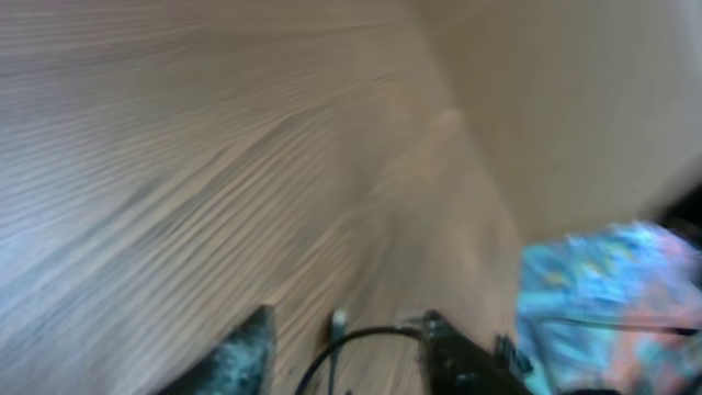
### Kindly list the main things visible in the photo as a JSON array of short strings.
["wood-grained surface", "plain beige surface", "dark gripper parts", "thin curved black cable", "multicoloured item, mainly light blue"]

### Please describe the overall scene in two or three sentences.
The photo shows a blurry, close view of a wood-grained surface in brown and grey tones, with a plain beige surface beyond its edge. Dark gripper parts and a thin, curved black cable appear along the bottom. At the lower right there is a multicoloured item, mainly light blue with pink or orange areas.

### How far does the point @ column 337, row 322 lie from the point of view of this shot, in cm? Answer in a sentence.
The depth is 33.9 cm.

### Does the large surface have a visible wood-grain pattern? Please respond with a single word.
Yes

